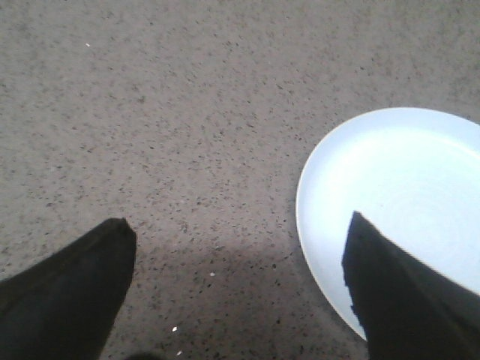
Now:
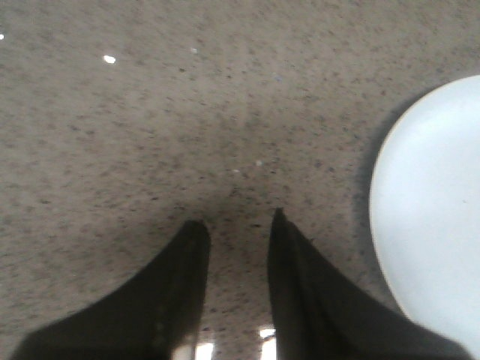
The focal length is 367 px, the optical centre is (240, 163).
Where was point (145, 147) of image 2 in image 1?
[326, 108]
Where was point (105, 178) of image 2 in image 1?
[295, 121]
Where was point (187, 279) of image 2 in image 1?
on the gripper
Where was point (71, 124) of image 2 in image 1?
[274, 85]
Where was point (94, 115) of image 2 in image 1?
[291, 82]
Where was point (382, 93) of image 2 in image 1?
out of view
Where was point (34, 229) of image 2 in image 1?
[241, 142]
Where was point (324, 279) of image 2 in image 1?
on the gripper
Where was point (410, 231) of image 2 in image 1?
out of view
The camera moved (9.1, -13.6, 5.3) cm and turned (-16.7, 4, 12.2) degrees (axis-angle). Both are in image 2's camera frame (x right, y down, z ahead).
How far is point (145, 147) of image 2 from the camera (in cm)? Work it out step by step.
Match in image 1: (326, 108)
Lens distortion: small
With the camera's turn undone = (326, 108) rotated by (16.7, -4, -12.2) degrees = (280, -24)
Disparity in y = -24 − 147 = -171 px
Pixels from centre = -24 − 163 = -187 px
Depth = (focal length × move down − pixels from centre × move ahead) ÷ disparity = (367 × (-13.6) − (-187) × 5.3) ÷ (-171) = (-4991.2 − (-991.1)) ÷ (-171) = -4000.1 ÷ (-171) = 23.4 cm
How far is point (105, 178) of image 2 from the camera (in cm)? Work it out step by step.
Match in image 1: (295, 121)
Lens distortion: small
With the camera's turn undone = (295, 121) rotated by (16.7, -4, -12.2) degrees = (250, -2)
Disparity in y = -2 − 178 = -180 px
Pixels from centre = -2 − 163 = -165 px
Depth = (focal length × move down − pixels from centre × move ahead) ÷ disparity = (367 × (-13.6) − (-165) × 5.3) ÷ (-180) = (-4991.2 − (-874.5)) ÷ (-180) = -4116.7 ÷ (-180) = 22.9 cm
